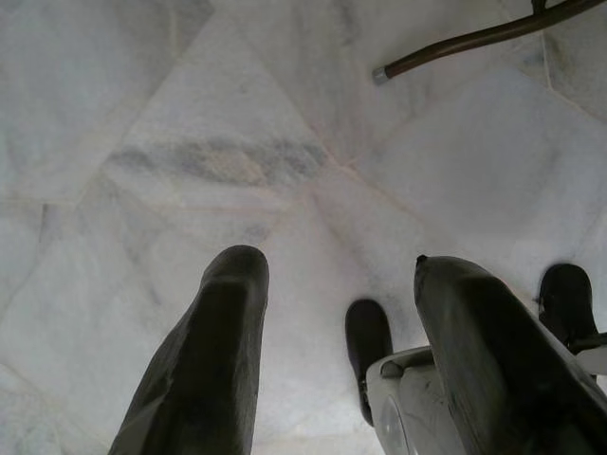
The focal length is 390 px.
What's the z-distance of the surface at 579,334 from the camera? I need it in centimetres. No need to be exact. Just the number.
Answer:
57
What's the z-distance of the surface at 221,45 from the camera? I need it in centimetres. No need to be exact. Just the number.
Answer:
67
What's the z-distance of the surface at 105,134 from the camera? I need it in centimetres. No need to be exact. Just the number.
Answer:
68
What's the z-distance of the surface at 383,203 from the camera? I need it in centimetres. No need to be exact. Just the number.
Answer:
64
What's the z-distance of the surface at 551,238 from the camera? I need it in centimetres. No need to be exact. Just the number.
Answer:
62
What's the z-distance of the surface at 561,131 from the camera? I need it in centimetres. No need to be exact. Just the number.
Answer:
63
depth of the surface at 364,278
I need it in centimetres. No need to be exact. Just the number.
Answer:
63
